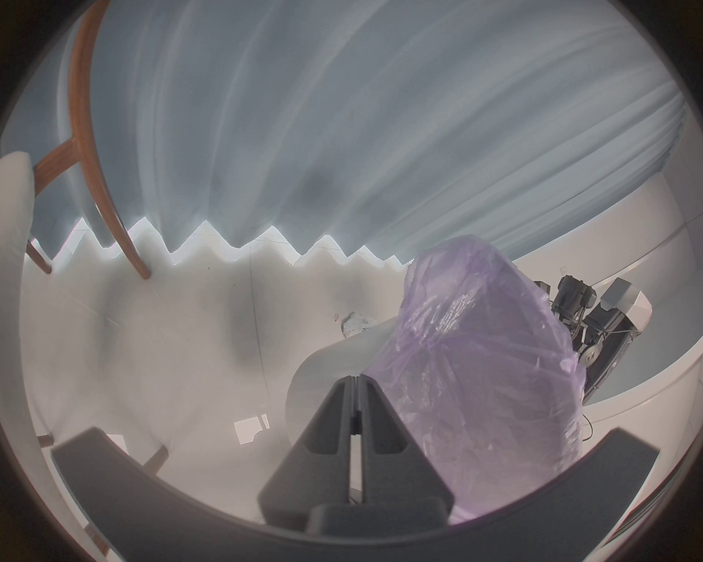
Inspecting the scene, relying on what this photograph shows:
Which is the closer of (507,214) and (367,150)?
(367,150)

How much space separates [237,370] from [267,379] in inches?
3.52

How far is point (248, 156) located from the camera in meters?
0.313

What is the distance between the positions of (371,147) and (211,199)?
0.409m

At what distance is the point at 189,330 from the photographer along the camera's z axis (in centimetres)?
37.6

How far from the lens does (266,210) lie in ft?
1.532

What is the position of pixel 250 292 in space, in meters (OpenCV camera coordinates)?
(-0.294, 0.030, 0.515)

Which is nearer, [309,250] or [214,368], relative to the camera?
[214,368]

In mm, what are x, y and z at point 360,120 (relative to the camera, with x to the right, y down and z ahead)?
(20, -350, 336)

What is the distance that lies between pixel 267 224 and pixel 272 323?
29.9cm

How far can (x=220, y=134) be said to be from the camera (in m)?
0.248

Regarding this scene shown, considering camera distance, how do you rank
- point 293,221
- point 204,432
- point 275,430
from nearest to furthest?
point 204,432 < point 275,430 < point 293,221

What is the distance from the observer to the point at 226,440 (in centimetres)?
34.8

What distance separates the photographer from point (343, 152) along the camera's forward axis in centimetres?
41.3

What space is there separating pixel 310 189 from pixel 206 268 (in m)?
0.370

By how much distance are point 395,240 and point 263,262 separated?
0.570 meters

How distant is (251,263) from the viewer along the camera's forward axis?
54.7 cm

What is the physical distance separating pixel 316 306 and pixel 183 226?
0.474 meters

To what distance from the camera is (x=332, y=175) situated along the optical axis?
0.472m

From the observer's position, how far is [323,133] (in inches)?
12.91

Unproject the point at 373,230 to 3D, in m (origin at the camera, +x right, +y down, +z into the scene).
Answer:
(0.086, -0.202, 0.733)

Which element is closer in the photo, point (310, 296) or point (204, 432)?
point (204, 432)

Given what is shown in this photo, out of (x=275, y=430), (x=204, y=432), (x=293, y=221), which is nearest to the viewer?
(x=204, y=432)
